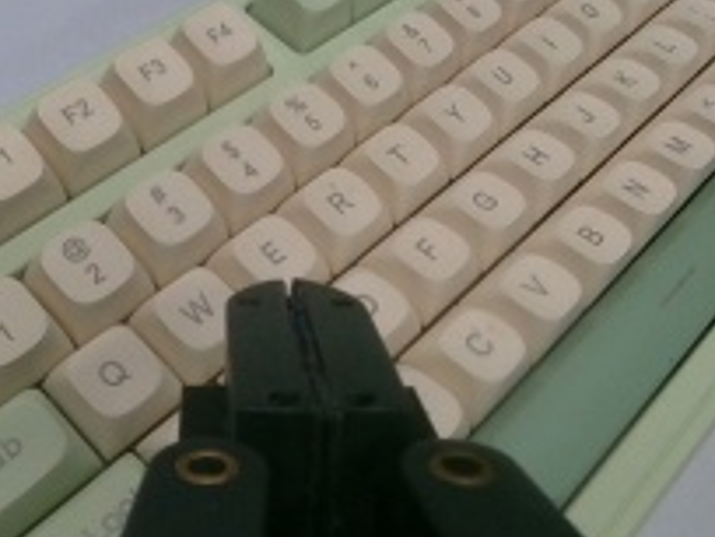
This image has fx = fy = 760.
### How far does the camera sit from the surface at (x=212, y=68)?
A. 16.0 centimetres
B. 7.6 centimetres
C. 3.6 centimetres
A. 16.0 centimetres

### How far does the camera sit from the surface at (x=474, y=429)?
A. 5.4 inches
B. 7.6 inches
A. 5.4 inches

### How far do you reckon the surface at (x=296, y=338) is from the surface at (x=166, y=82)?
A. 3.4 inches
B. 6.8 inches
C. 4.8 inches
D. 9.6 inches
A. 3.4 inches

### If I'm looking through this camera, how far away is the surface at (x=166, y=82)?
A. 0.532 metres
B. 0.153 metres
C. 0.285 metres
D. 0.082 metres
B. 0.153 metres

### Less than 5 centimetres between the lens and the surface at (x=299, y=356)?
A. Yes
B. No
B. No

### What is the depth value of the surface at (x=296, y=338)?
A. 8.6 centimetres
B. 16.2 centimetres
A. 8.6 centimetres

